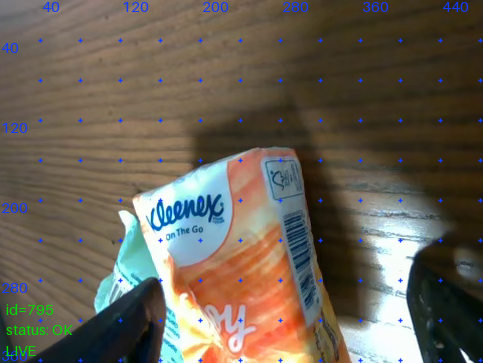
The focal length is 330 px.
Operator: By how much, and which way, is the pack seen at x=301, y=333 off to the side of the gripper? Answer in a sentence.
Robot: Compared with the fingertips, the pack seen at x=301, y=333 sits off to the side by 0.6 centimeters right.
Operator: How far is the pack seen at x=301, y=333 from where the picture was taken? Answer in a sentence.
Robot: Relative to the camera, the pack seen at x=301, y=333 sits at a depth of 8.0 centimeters.
